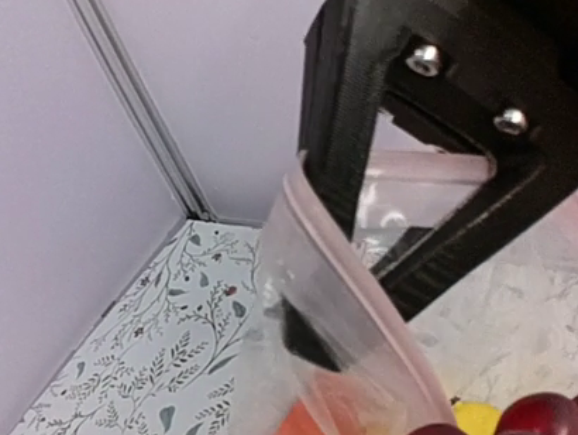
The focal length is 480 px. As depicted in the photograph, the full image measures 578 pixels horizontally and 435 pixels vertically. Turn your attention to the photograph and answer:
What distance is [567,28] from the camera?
7.4 cm

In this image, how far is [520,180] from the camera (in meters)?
0.089

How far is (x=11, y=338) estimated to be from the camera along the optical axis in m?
0.517

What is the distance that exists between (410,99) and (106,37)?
1.967 feet

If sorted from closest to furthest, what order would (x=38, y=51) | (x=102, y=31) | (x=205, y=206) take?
1. (x=38, y=51)
2. (x=102, y=31)
3. (x=205, y=206)

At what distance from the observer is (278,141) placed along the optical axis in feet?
1.952

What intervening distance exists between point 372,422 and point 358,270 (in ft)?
0.118

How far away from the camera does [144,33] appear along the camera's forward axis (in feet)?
1.876

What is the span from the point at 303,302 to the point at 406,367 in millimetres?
25

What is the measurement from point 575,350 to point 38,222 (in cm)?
60.6

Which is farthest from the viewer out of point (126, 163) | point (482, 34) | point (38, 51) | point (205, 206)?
point (205, 206)

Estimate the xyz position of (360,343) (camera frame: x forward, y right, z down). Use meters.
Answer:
(0.093, 0.014, 0.025)

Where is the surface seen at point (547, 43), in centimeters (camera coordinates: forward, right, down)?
(7.9, 5.0, -3.4)

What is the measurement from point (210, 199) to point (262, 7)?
1.137 feet

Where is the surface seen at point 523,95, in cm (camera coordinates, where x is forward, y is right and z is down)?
(8.1, 4.4, -2.3)

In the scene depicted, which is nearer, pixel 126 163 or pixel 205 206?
pixel 126 163

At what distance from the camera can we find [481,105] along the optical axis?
0.279ft

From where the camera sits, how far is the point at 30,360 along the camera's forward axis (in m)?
0.538

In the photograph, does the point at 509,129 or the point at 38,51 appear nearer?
the point at 509,129

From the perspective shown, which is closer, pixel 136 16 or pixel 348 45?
pixel 348 45

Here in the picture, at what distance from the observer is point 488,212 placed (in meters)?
0.091

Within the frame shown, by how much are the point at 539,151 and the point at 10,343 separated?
608mm

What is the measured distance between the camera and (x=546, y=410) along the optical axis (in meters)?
0.084
